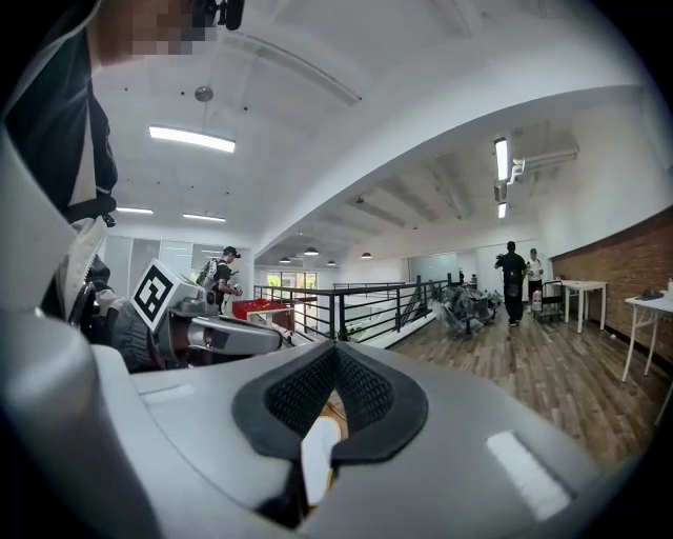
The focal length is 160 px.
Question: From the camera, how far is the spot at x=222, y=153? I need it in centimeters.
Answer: 243.9cm

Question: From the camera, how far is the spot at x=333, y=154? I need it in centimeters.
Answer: 194.4cm

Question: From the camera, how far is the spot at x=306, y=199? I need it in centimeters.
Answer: 247.5cm

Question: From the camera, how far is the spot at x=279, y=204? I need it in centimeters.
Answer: 365.0cm

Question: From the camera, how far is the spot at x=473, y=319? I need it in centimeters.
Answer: 214.8cm

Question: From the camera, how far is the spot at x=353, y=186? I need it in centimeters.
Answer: 165.8cm

